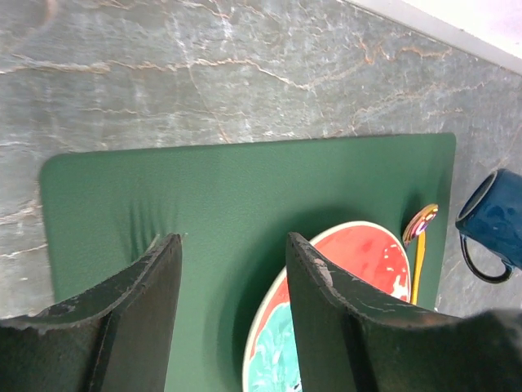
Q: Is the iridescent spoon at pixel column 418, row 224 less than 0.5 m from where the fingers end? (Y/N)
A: Y
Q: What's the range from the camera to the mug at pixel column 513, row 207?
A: roughly 0.357 m
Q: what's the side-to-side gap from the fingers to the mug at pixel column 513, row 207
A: right 0.286 m
